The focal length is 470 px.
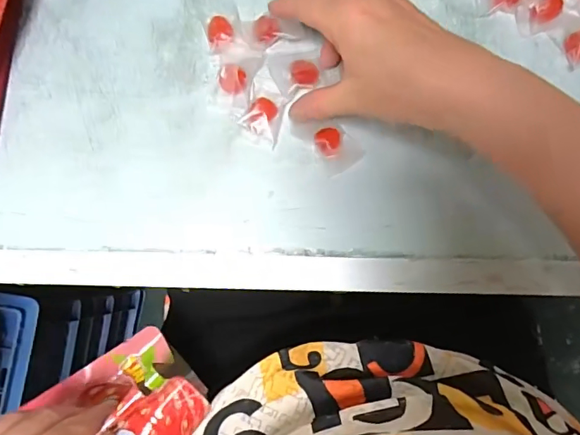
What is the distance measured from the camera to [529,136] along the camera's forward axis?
9.52 inches

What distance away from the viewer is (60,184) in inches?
13.78

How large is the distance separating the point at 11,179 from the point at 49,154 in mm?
33

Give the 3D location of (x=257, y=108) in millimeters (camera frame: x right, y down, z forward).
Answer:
(-24, -80, 344)

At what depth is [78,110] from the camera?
14.04 inches

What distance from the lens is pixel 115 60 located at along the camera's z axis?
0.361m

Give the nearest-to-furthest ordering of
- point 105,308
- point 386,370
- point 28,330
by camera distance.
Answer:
point 386,370, point 28,330, point 105,308

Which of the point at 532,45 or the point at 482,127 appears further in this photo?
the point at 532,45

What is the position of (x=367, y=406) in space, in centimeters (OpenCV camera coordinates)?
(4.4, 10.7, 26.3)

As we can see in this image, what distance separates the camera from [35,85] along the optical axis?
1.175 ft

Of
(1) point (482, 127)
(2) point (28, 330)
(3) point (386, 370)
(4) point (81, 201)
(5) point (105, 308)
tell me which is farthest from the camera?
(5) point (105, 308)

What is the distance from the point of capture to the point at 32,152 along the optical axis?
35.2 cm

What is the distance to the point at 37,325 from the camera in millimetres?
583

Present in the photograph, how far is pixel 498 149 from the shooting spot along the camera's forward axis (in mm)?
254

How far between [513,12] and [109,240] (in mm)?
354

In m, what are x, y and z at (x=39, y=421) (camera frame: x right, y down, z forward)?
(-0.141, 0.115, 0.263)

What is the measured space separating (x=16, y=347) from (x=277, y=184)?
43.2cm

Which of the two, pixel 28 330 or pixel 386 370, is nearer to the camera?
pixel 386 370

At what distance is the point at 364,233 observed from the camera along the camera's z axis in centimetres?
34.5

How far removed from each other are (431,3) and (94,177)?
0.961ft

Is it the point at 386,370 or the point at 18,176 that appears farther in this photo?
the point at 18,176

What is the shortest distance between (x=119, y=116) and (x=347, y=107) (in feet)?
0.582

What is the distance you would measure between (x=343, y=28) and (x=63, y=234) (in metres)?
0.248
